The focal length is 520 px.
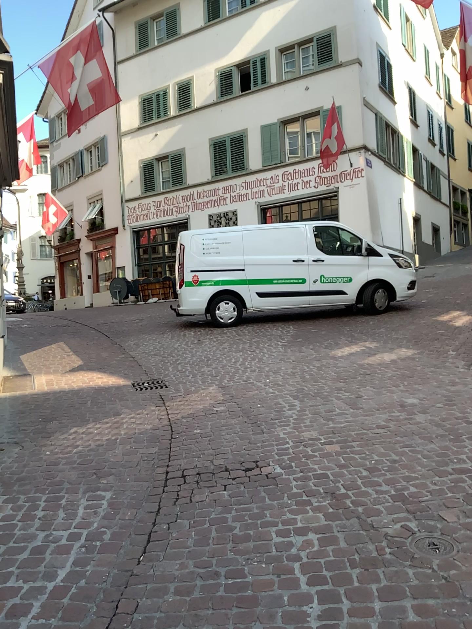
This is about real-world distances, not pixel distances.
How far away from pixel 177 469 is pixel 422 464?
1.51 metres

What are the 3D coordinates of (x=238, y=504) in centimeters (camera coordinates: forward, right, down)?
(281, 1, 103)

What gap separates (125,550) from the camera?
244 cm

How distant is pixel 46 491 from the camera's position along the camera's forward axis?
3.09 meters

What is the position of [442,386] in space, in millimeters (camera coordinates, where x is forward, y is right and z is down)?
(4637, 1829, 651)

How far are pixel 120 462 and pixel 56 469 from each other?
41 centimetres

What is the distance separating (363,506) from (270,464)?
2.55 feet

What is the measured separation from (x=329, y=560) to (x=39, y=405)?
10.9 feet

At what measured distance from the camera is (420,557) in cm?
217

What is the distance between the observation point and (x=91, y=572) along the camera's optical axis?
2.29 meters

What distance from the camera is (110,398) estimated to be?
16.3ft

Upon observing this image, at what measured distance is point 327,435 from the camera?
3713mm

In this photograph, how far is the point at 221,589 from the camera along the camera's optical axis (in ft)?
6.86

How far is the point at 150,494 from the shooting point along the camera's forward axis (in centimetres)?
301

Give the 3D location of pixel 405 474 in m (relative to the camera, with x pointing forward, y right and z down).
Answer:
(2.96, 0.96, 0.92)

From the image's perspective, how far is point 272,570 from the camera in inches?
86.1

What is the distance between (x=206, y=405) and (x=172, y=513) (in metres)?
1.94
